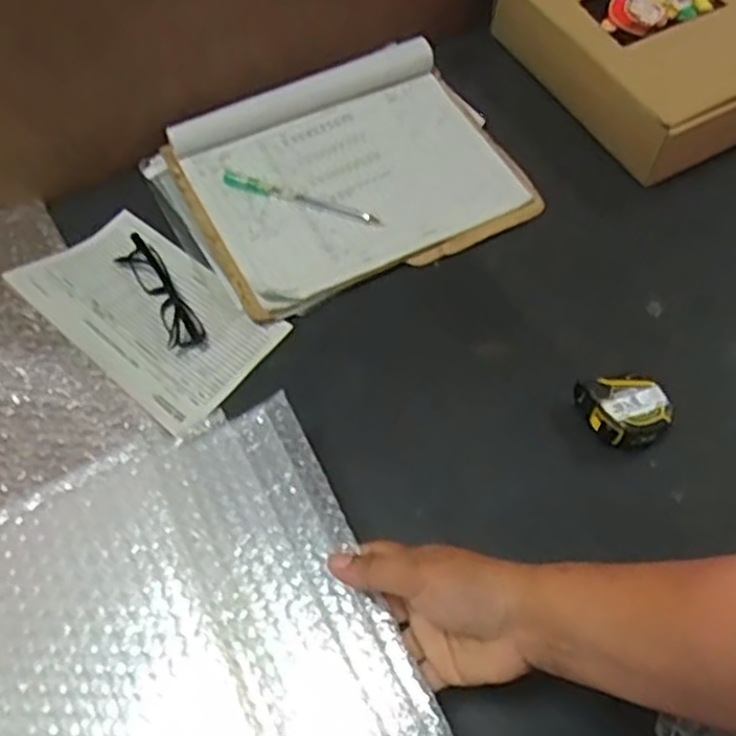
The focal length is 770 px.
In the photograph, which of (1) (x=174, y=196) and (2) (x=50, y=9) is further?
(1) (x=174, y=196)

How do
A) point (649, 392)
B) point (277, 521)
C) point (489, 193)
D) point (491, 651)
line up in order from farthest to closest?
point (489, 193), point (649, 392), point (277, 521), point (491, 651)

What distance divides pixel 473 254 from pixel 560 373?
5.71 inches

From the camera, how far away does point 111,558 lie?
0.461 meters

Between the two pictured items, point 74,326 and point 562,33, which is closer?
point 74,326

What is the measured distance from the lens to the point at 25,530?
0.478 m

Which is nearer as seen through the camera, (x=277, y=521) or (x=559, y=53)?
(x=277, y=521)

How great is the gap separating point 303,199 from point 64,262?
0.730ft

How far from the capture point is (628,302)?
0.669 meters

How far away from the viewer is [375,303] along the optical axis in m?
0.657

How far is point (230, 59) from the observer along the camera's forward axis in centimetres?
74.5

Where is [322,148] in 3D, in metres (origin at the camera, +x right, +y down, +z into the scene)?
(-0.045, -0.215, 0.756)

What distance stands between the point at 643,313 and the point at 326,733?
437mm

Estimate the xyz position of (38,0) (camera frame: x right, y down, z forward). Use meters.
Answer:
(-0.267, -0.297, 0.623)

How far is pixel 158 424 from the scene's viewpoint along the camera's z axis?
0.616 m

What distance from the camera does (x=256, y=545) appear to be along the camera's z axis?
47.9 cm

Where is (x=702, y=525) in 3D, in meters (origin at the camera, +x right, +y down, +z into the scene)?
(0.249, 0.117, 0.574)

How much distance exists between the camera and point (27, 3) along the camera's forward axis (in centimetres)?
62.3

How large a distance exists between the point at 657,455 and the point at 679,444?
0.83 inches

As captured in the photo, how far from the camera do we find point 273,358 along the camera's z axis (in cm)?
65.4

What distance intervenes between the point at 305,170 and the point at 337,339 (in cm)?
19.1

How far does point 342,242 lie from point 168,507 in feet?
1.031

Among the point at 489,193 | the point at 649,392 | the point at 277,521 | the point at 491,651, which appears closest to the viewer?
the point at 491,651
